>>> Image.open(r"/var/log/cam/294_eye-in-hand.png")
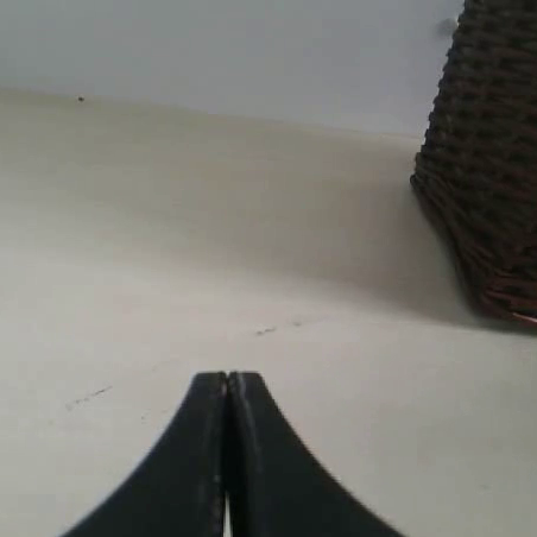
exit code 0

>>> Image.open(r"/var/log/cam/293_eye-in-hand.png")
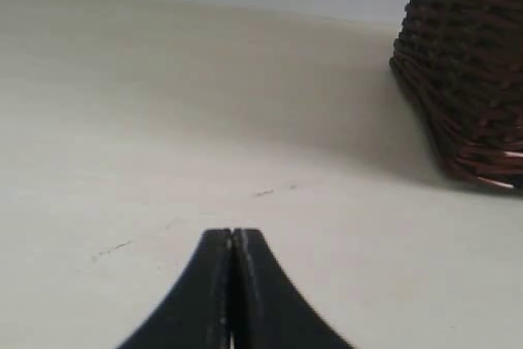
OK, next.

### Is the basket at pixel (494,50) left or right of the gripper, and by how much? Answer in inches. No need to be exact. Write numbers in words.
Right by seven inches

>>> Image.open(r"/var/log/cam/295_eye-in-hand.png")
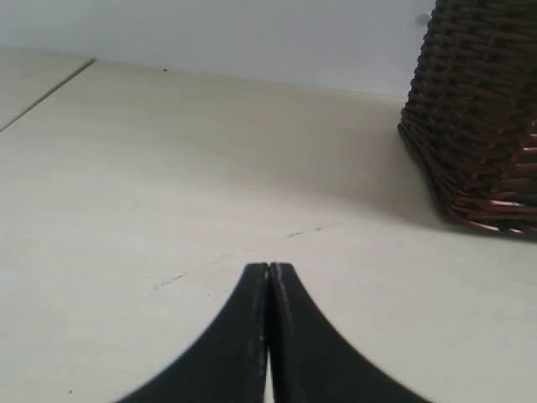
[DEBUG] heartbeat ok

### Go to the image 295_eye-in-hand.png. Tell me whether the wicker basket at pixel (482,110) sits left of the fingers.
No

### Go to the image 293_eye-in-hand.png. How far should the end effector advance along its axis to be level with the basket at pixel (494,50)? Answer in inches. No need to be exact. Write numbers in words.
Ten inches

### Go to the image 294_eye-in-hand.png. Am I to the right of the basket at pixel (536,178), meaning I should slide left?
No

